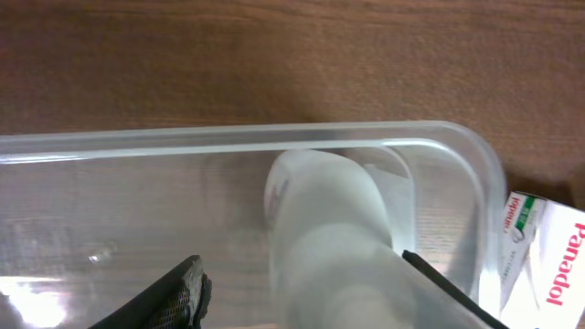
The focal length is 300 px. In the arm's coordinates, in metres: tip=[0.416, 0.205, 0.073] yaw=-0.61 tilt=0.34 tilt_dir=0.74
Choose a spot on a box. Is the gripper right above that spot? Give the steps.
Box: at (543, 261)
Spot straight below the gripper: (280, 214)
Offset right in the image ≈ 0.143 m
Offset up in the image ≈ -0.025 m
Image right, in the arm's axes = (cos(yaw), sin(yaw)) = (cos(-0.61), sin(-0.61)) = (0.820, -0.573)
Image up, in the arm's axes = (-sin(yaw), cos(yaw)) = (0.573, 0.820)
Move = offset right × image right + offset up × image up = 0.143 × (0.820, -0.573) + (-0.025) × (0.573, 0.820) = (0.103, -0.102) m
Goal = tip + move = (0.416, 0.205) + (0.103, -0.102) = (0.519, 0.103) m
Distance to move = √(0.103² + (-0.102)²) = 0.145 m
Lined up (within 0.02 m)? 0.145 ≥ 0.02, so no
